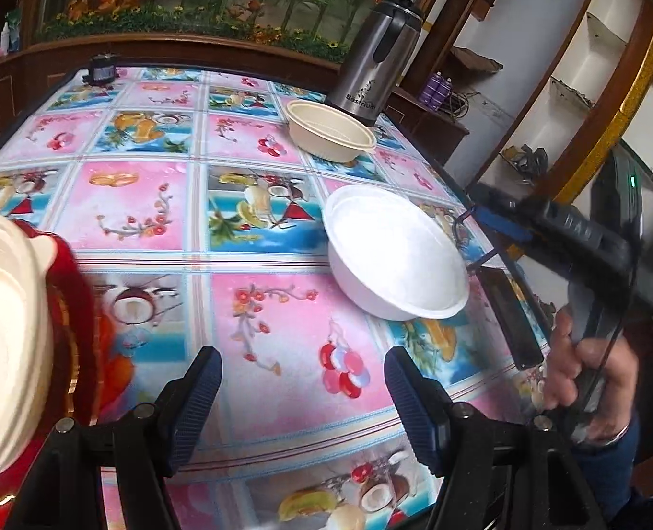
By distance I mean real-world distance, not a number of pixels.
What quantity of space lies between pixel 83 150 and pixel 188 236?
19.8 centimetres

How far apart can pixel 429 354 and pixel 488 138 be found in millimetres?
1694

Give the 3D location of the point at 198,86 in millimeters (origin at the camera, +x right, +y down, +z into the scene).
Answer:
(-235, -342, 445)

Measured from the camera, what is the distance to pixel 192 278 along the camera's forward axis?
20.6 cm

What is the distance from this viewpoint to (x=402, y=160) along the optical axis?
54.6 cm

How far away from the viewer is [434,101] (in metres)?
1.37

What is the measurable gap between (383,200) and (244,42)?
3.922 feet

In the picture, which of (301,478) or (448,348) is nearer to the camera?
(301,478)

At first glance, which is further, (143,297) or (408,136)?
(408,136)

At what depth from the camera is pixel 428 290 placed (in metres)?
0.27

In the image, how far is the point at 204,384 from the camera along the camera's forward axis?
0.297 ft

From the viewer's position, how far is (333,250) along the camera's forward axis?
221mm

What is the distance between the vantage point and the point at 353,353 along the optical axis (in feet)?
0.73

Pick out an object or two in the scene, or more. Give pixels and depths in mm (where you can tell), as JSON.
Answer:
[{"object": "worktop", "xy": [151, 199], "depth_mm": 236}, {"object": "black handle", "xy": [393, 32], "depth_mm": 395}, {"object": "cream disposable bowl", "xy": [331, 130]}]

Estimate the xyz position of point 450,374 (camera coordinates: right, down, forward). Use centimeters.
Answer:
(11.9, 10.1, 24.6)

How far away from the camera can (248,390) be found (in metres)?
0.17

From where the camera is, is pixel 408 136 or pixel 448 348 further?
pixel 408 136

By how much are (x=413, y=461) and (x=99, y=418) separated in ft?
0.69
